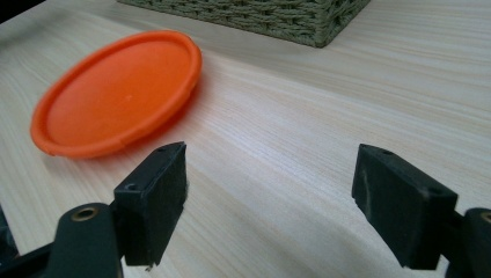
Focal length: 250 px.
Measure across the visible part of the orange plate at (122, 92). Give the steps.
Actual size ≈ 14.2 cm
Edge pixels: (35, 142), (198, 49)
Size in pixels = √((198 - 35)² + (142 - 49)²) = 188 px
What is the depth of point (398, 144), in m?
0.141
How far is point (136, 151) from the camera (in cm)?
18.7
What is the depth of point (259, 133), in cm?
17.0
